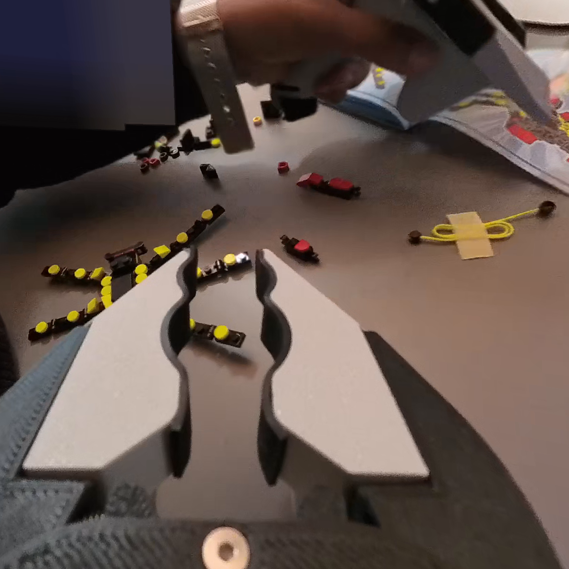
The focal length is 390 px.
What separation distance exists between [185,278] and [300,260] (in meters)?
0.140

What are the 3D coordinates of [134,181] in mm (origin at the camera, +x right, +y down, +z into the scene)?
(-136, -92, 330)

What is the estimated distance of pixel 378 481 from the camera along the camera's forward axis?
2.59 inches

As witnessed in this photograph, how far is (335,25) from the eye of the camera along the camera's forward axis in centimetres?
21.8

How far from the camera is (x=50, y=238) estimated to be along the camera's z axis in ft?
0.997

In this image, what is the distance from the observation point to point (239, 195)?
29.2 cm

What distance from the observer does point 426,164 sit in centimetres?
27.5

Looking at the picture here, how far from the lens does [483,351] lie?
196mm

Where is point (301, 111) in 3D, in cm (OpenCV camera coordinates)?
(0.9, -12.3, 27.9)

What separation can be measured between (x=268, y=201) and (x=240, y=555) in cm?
25.1

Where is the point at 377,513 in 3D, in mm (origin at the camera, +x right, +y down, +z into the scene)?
(13, 35, 61)

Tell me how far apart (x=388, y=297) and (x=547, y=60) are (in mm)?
206

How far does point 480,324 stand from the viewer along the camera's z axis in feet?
0.668

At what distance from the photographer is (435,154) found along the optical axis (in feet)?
0.917

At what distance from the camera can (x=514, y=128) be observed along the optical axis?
0.260 metres
